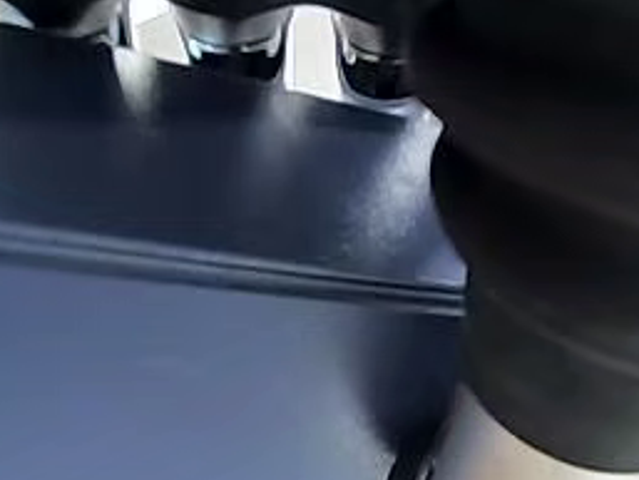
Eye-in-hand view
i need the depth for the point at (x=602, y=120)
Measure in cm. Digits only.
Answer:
6.3
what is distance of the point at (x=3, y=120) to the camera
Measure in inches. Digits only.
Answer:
4.0
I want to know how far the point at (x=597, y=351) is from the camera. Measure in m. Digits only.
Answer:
0.075
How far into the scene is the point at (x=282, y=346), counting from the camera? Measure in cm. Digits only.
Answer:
10.2
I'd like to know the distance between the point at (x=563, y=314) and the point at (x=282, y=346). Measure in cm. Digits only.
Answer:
4.0
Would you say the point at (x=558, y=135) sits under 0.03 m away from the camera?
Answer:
No
